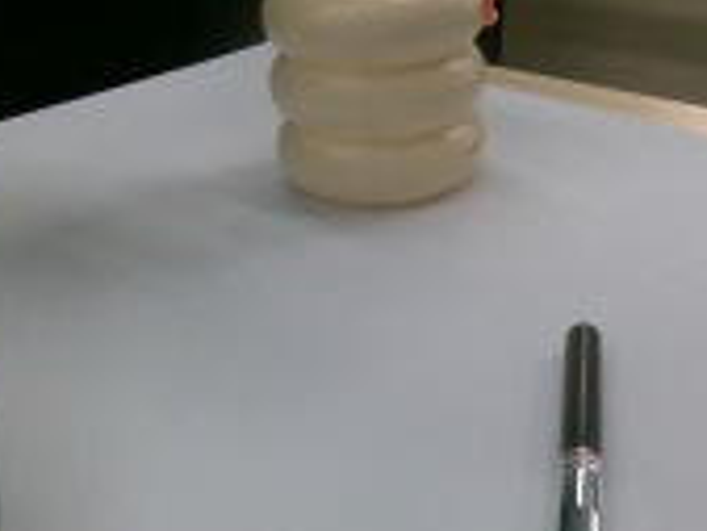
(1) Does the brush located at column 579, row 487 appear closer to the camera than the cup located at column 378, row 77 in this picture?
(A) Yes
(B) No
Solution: (A)
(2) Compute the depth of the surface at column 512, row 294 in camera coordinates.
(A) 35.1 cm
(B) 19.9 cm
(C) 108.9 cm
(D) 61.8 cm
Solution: (A)
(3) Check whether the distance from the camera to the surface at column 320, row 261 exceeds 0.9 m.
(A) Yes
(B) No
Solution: (B)
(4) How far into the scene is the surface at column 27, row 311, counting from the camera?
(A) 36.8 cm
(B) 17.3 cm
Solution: (A)
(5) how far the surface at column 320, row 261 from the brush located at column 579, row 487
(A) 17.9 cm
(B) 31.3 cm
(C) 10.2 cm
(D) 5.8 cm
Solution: (A)
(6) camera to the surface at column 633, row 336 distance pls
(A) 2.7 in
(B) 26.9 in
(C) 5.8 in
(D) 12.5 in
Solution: (D)
